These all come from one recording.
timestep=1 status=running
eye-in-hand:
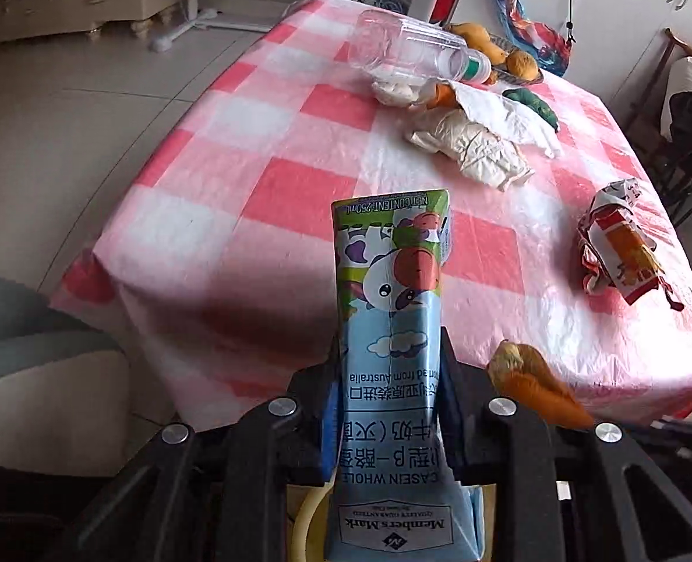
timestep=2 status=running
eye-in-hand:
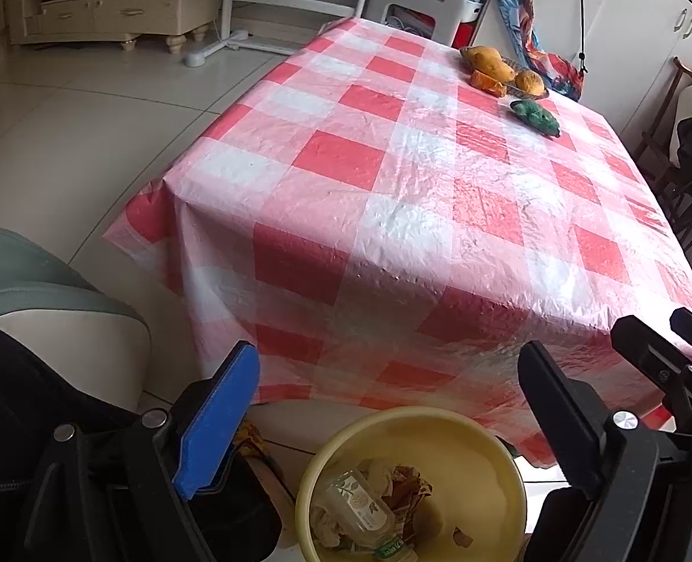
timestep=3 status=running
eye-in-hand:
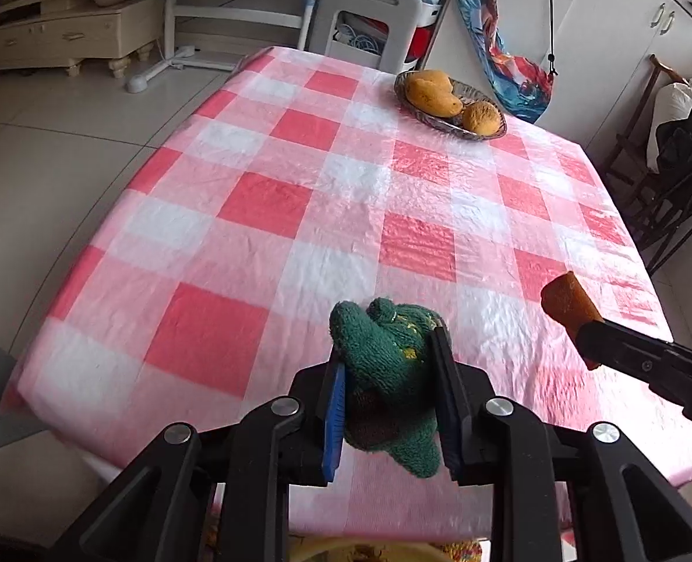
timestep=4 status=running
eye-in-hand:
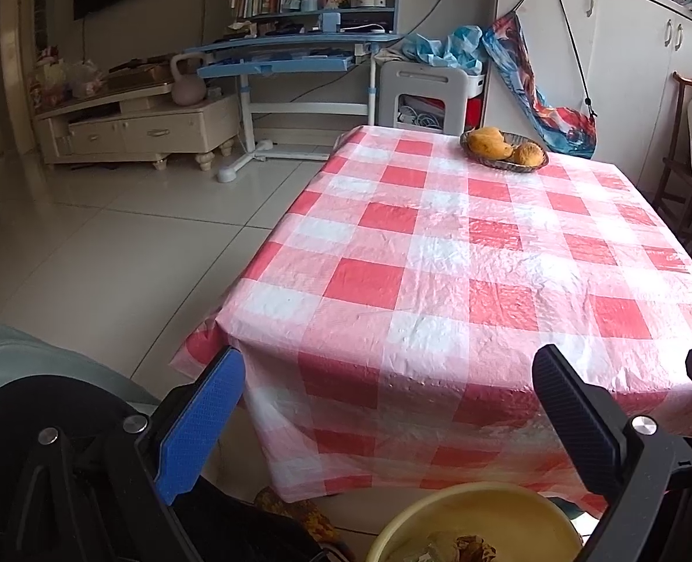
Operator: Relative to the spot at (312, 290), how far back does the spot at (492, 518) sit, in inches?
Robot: 2.7
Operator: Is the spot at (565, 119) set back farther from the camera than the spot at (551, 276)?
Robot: Yes
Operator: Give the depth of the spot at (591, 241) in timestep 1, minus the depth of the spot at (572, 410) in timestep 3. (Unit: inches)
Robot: 1.1
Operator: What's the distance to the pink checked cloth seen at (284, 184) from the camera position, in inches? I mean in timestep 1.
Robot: 8.0
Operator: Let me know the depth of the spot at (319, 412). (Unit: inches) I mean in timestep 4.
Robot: 11.0
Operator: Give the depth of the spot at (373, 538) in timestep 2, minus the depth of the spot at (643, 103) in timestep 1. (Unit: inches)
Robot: -24.5
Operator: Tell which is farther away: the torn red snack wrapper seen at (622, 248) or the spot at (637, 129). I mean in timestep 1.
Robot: spot at (637, 129)
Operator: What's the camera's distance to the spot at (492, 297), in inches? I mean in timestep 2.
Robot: 7.7
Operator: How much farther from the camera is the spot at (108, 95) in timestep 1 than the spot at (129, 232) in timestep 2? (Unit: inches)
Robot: 24.5
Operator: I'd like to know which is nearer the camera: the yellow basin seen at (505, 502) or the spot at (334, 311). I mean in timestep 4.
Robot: spot at (334, 311)
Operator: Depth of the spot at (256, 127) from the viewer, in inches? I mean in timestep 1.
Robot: 8.8
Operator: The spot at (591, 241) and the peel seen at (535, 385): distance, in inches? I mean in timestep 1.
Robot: 6.0
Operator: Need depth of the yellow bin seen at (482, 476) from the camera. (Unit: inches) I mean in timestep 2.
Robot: 13.3
